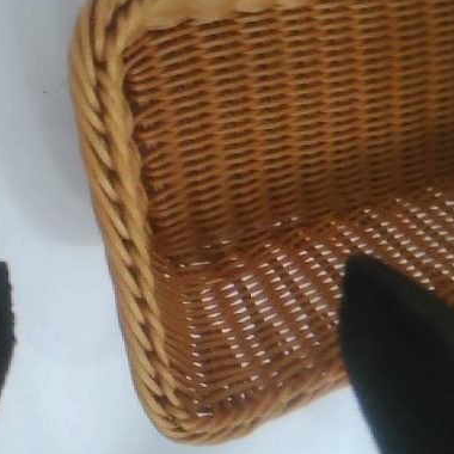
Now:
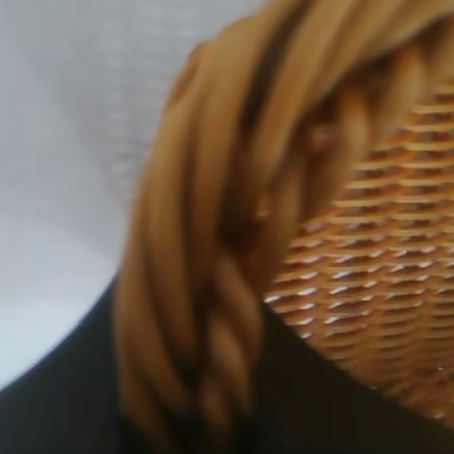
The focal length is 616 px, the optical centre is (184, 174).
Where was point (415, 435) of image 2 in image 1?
on the gripper
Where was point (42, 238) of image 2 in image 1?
hidden
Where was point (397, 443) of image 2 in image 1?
on the gripper
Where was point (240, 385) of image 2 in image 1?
on the gripper
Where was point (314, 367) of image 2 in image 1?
on the gripper
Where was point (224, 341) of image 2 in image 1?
on the gripper
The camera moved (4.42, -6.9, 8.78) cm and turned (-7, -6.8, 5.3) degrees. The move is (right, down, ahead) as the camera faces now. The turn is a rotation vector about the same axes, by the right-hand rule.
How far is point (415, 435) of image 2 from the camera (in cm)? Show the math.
Match in image 1: it moves with the camera, so can't triangulate
Depth ≈ 5.8 cm
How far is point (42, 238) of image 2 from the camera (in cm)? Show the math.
Match in image 1: hidden, so can't triangulate
Depth ≈ 19.2 cm
